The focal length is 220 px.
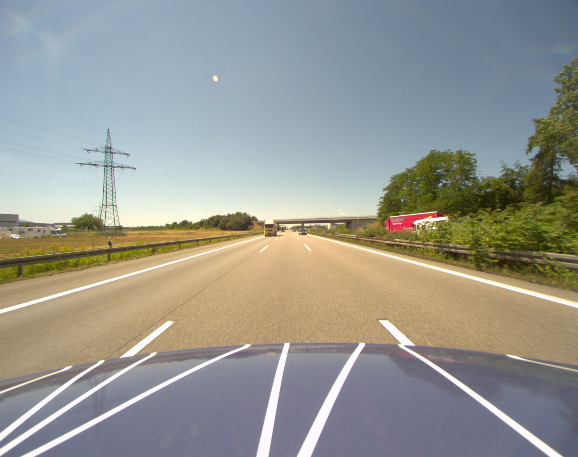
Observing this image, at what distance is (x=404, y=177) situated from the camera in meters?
61.9

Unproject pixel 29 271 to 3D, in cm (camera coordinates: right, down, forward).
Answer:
(-1149, 192, 970)

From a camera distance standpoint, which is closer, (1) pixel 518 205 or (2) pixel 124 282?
(2) pixel 124 282

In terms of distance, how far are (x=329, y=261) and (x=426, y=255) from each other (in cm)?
454

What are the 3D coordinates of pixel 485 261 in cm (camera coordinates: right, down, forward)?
(671, 114, 763)

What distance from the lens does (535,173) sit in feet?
122

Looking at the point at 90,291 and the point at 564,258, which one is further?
the point at 90,291

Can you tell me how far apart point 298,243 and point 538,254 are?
1895 cm

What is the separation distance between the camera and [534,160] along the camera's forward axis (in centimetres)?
3695

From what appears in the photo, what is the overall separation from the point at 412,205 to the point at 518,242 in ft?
187

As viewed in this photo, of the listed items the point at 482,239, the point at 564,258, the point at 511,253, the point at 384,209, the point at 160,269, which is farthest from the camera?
the point at 384,209

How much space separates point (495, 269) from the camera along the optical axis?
8282 millimetres

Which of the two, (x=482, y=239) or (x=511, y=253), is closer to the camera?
(x=511, y=253)

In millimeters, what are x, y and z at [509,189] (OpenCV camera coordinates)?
(40016, -7036, 40735)

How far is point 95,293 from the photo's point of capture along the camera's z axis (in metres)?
6.27

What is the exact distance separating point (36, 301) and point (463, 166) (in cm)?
5585

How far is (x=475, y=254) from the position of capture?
7.69 m

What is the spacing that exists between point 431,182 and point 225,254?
52129 millimetres

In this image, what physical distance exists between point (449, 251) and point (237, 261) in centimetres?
960

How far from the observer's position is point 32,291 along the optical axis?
6.61 meters

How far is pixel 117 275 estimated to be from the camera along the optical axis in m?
8.69

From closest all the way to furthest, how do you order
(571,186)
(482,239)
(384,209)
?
(482,239)
(571,186)
(384,209)

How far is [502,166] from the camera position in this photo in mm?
43974
